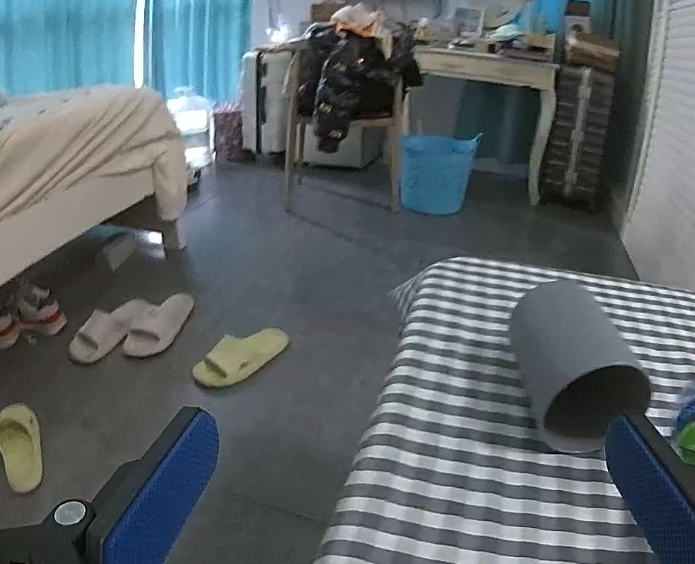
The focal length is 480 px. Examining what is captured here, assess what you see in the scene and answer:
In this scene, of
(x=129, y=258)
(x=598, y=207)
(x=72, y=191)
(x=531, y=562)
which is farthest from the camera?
(x=598, y=207)

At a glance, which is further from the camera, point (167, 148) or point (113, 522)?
point (167, 148)

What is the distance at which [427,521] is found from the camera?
0.218 meters

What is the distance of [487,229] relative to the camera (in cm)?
188.9

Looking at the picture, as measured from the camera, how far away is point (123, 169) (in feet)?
4.283

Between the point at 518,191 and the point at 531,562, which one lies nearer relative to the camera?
the point at 531,562

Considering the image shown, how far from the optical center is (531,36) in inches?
80.64

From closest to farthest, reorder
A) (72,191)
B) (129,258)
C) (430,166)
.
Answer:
(72,191) < (129,258) < (430,166)

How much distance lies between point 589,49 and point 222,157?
2.153 meters

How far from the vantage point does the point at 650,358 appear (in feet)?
1.067

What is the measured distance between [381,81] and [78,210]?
114.9 centimetres

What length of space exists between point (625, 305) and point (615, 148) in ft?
6.853

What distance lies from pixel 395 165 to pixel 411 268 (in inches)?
22.77

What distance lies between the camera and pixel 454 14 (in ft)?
7.305

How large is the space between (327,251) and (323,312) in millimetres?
389

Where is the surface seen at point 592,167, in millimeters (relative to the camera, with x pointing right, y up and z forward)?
(1176, 565, 2041)

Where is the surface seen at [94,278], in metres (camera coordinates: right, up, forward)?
(-0.888, 0.012, 1.490)

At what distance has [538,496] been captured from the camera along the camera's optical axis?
22.5 centimetres

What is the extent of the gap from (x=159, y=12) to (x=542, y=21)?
8.870ft

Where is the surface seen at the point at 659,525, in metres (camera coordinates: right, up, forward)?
(0.059, -0.049, 0.069)

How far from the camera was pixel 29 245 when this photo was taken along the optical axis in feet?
3.373

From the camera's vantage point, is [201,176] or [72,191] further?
[201,176]

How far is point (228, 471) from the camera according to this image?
0.847 metres
